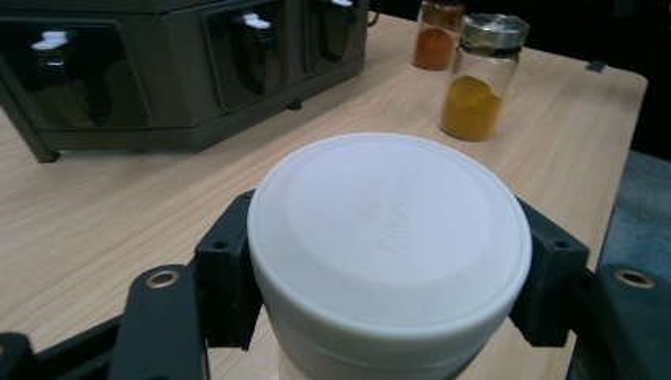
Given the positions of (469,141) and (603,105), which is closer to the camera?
(469,141)

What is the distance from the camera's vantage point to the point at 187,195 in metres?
0.28

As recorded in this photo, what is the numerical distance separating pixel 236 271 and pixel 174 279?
0.039ft

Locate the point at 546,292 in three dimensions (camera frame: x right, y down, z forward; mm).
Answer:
(45, 22, 73)

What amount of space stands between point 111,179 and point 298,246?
0.29 m

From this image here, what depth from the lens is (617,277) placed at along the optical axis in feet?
0.21

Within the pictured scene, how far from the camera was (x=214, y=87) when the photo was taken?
30.3cm

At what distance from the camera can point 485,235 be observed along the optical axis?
0.07 meters

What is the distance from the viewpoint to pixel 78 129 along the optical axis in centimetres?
29.2

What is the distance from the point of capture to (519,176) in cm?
31.3

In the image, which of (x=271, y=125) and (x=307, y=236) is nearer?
(x=307, y=236)

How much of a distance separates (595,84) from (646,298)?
0.56 meters

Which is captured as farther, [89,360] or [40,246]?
[40,246]

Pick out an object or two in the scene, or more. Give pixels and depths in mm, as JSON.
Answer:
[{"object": "white-lidded jar", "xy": [388, 244], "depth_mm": 69}]

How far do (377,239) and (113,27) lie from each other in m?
0.27

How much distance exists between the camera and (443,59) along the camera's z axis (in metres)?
0.49

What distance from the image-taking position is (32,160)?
314 millimetres

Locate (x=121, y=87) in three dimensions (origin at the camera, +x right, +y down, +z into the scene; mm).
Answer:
(-170, -82, 271)
